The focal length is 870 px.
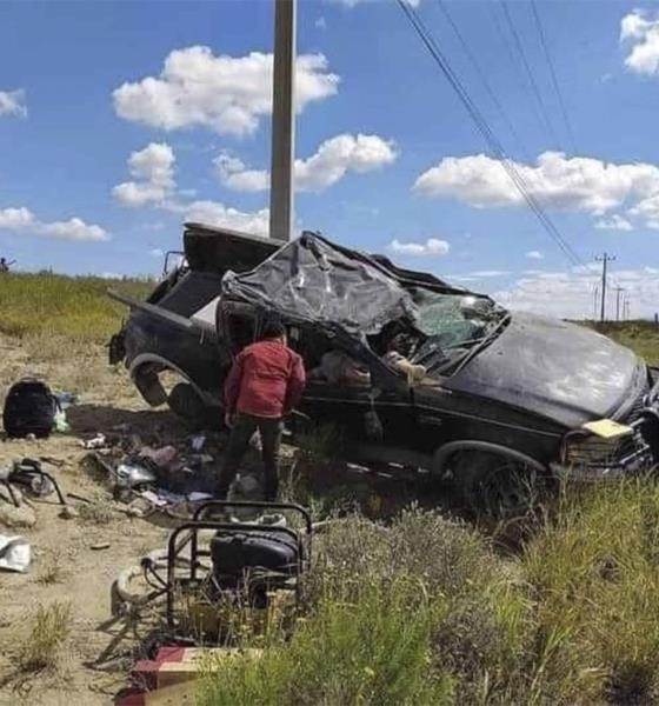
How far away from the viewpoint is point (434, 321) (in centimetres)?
814

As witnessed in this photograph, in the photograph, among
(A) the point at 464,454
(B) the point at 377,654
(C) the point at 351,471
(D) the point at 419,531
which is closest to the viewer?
(B) the point at 377,654

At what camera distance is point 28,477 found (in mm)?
7527

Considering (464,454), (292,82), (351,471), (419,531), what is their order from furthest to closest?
(292,82), (351,471), (464,454), (419,531)

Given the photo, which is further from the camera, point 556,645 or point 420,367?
point 420,367

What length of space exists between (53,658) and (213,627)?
0.89 metres

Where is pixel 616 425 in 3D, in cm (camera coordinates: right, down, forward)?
(214, 54, 650)

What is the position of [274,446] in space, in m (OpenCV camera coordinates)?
(-0.48, 0.82, 7.62)

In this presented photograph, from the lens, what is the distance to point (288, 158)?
13.4 meters

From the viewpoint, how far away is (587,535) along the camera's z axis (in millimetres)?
5320

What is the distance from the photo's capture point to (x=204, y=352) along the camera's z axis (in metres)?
9.02

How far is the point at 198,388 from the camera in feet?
30.1

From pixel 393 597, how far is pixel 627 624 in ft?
4.26

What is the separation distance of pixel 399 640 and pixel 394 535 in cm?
144

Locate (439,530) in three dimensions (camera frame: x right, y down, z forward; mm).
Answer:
(622, 1002, 4914)

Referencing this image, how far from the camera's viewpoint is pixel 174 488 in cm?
823

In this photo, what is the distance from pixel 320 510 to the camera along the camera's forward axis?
22.9ft

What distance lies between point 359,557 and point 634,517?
2.23 metres

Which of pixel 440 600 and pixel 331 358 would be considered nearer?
pixel 440 600

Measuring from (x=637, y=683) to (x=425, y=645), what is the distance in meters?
1.37

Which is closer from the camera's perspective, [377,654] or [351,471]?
[377,654]

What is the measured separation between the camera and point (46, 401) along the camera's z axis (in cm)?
937

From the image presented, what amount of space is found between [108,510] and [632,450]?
425 cm
